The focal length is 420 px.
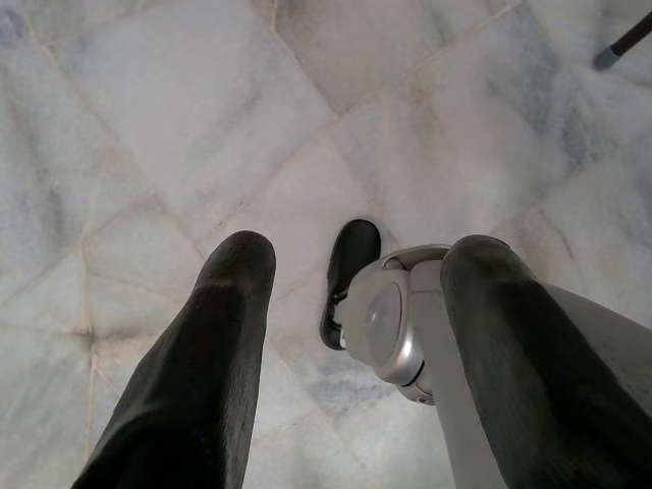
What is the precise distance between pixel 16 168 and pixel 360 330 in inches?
24.68

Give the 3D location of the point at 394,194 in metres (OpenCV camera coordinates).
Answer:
(0.105, -0.078, 0.638)

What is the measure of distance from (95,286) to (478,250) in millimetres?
681

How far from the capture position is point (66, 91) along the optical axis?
0.637m

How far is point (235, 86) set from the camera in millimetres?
633

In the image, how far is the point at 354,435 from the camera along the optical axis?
647mm

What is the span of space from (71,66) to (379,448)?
76.2cm

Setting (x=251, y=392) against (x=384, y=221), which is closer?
(x=251, y=392)

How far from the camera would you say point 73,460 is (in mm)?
653

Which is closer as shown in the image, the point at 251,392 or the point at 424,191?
the point at 251,392

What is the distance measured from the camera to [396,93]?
63.5 cm

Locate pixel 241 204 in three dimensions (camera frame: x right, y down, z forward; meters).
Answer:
(-0.130, -0.062, 0.637)

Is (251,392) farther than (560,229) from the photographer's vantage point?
No

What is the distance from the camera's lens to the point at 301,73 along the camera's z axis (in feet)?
2.074

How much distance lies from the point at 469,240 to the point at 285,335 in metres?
0.568

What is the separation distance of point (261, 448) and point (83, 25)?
710 mm

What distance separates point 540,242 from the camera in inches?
25.53

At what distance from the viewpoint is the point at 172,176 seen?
63.7 cm

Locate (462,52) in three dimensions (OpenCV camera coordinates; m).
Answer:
(0.209, -0.297, 0.635)

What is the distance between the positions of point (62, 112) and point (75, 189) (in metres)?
0.121

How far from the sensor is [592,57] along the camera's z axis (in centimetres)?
63.6
